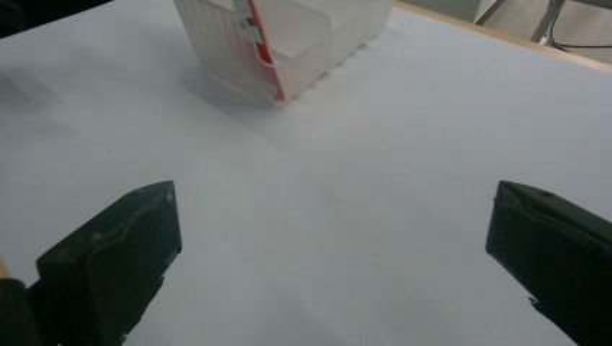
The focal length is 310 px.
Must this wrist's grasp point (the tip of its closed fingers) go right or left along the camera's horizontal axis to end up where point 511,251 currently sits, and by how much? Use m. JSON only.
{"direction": "right", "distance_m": 0.043}

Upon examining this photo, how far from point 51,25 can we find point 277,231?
1.506 ft

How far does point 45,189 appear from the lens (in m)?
0.254

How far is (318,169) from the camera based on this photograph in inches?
10.18

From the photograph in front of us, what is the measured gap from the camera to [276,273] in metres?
0.206

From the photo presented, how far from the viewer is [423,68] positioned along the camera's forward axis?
0.345 meters

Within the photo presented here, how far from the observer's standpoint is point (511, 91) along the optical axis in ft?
1.037

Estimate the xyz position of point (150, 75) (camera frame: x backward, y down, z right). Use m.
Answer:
(-0.348, -0.108, -0.173)

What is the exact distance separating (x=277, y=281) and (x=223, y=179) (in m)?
0.098

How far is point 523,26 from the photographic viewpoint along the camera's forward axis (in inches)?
64.33

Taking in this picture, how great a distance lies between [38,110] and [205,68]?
0.172 meters

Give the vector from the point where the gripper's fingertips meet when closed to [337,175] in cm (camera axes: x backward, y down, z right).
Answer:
(-14.2, -0.4, 1.7)

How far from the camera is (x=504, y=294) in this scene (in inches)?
7.58

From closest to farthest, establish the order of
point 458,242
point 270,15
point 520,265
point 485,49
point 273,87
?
point 520,265, point 458,242, point 273,87, point 270,15, point 485,49

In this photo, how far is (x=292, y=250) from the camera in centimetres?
21.5

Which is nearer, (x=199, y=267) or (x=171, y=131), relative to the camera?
(x=199, y=267)

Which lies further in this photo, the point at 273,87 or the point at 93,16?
the point at 93,16

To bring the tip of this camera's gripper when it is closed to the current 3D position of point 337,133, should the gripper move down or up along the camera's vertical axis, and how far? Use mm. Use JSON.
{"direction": "up", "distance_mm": 42}

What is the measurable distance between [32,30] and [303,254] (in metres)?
0.485

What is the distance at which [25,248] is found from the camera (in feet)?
0.730

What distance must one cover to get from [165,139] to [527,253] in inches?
11.18

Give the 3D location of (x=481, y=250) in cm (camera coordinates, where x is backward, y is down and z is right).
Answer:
(-21.1, 5.3, 11.9)

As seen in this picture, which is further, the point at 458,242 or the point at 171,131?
the point at 171,131

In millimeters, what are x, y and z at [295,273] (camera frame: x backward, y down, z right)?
(-205, 66, -7)

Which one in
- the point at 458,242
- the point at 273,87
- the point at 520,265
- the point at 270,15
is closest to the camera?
the point at 520,265

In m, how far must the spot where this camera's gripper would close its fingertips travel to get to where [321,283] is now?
0.109

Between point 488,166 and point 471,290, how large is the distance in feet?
0.360
